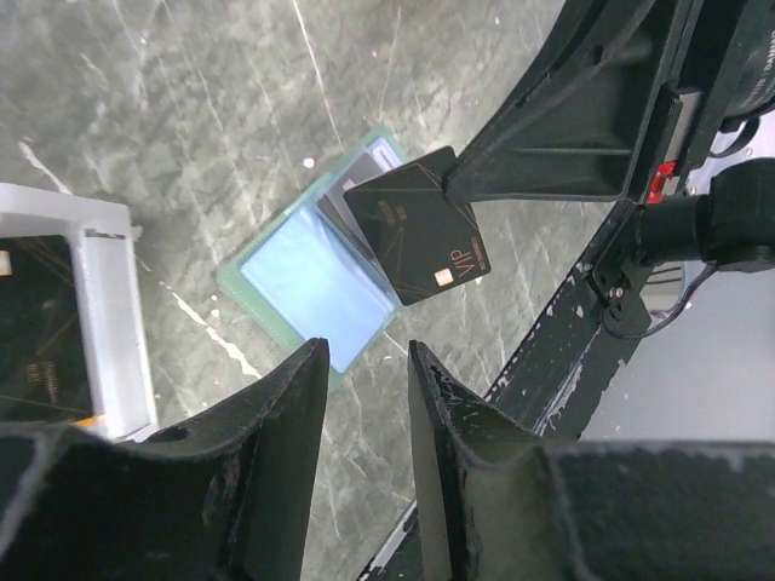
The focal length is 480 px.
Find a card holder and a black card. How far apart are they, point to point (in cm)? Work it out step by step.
Card holder: pixel (309, 285), depth ≈ 29.7 cm
Black card: pixel (418, 240), depth ≈ 23.6 cm
Difference across the image ≈ 6.7 cm
Depth difference = 29.7 - 23.6 = 6.1 cm
Total distance = sqrt(difference across the image^2 + depth difference^2) = sqrt(6.7^2 + 6.1^2) = 9.1 cm
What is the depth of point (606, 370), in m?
0.455
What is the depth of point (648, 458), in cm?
3.3
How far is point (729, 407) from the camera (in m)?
0.594
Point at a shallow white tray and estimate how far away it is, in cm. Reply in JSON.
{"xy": [115, 315], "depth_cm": 21.0}
